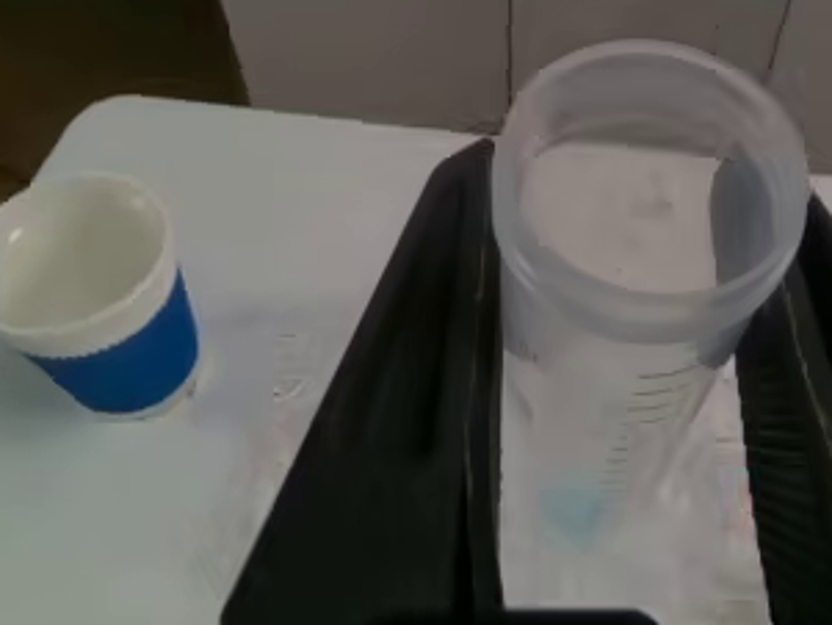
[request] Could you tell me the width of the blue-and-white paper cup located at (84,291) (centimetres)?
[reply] approximately 7.3 cm
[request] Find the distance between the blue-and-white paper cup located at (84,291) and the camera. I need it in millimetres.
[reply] approximately 340 mm
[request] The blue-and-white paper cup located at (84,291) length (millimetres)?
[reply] approximately 103 mm
